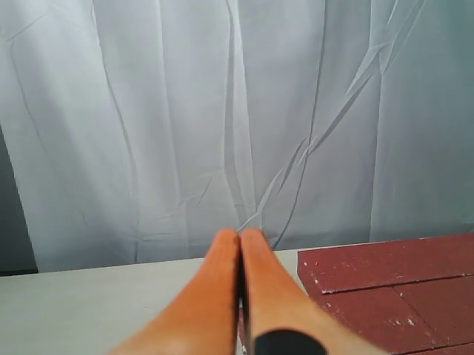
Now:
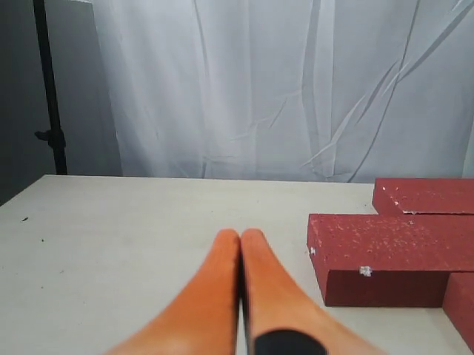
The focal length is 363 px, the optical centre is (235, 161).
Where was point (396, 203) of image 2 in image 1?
[316, 281]
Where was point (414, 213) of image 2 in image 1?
[331, 292]
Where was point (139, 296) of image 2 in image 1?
out of view
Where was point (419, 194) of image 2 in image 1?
[335, 267]
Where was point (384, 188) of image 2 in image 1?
[305, 263]
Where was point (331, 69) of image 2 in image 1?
[250, 148]
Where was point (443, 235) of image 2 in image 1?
[355, 317]
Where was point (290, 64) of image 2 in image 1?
[212, 146]
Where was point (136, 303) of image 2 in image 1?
out of view
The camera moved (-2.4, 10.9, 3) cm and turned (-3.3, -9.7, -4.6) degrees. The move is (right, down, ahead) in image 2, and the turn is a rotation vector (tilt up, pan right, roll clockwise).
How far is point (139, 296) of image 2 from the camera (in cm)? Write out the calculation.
In image 1: out of view, so can't triangulate
Depth by eye ≈ 41.1 cm
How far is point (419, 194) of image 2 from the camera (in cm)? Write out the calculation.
In image 1: (335, 267)
Lens distortion: small
With the camera's turn undone = (335, 267) rotated by (3.3, 9.7, 4.6) degrees = (394, 261)
Disparity in y = 261 - 194 = 67 px
Pixels from centre = 261 - 161 = 100 px
Depth = (focal length × move down - pixels from centre × move ahead) / disparity = (363 × 10.9 - 100 × 3) / 67 = (3956.7 - 300) / 67 = 3656.7 / 67 = 54.6 cm
